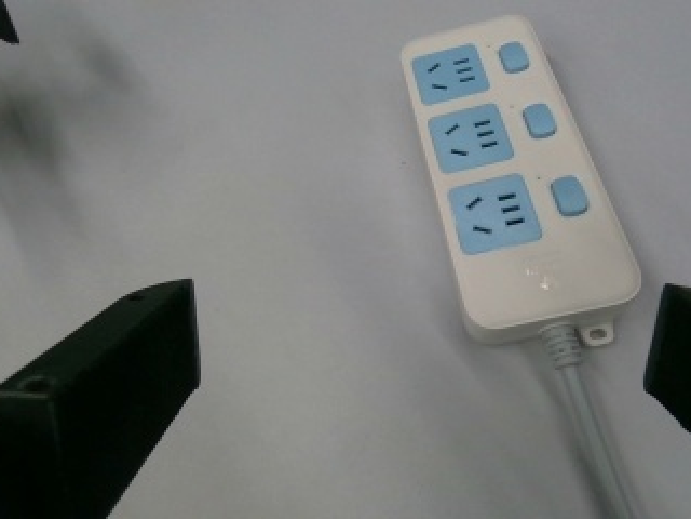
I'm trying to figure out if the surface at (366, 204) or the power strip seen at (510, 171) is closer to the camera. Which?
the power strip seen at (510, 171)
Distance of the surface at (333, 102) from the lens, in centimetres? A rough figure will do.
29 cm
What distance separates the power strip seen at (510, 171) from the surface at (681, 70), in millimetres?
124 mm
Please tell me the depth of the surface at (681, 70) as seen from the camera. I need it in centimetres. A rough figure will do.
24 cm
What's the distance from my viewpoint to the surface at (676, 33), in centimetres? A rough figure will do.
25 cm
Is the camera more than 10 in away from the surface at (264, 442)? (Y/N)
N
